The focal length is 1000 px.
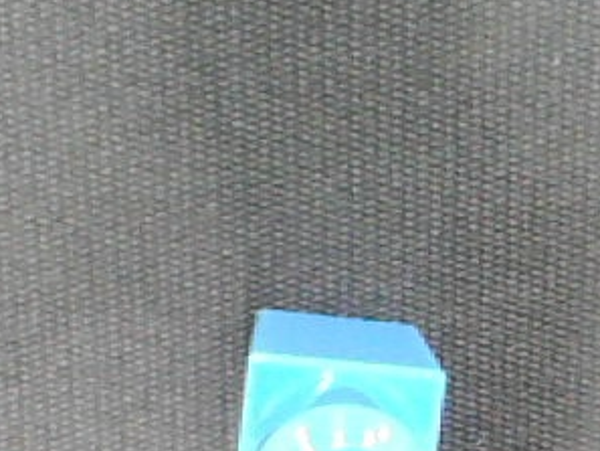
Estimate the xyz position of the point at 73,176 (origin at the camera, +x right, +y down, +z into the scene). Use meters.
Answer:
(-0.040, -0.009, 0.179)

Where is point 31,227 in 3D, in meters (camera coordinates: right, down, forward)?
(-0.048, 0.000, 0.180)

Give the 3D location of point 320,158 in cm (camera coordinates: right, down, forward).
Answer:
(0.4, -1.2, 17.9)

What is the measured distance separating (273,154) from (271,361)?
43 mm

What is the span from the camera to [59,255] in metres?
0.181

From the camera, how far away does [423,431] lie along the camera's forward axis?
14.9 centimetres

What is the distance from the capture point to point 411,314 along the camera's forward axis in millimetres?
182

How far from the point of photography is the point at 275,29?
0.579 feet

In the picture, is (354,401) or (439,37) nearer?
(354,401)

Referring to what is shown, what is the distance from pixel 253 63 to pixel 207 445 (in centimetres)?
7.0

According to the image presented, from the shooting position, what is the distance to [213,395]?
0.183 meters

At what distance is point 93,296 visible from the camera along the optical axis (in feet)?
0.596

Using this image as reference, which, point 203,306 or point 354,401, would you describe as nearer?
point 354,401

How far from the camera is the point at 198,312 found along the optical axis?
0.597 ft

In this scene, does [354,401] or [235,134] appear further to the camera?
[235,134]

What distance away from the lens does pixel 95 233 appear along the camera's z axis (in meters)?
0.180

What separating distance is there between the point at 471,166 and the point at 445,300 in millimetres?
25

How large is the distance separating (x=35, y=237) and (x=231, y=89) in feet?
0.145

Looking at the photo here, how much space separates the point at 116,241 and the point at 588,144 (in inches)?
3.40

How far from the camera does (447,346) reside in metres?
0.183

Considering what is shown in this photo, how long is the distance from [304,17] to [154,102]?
0.030m
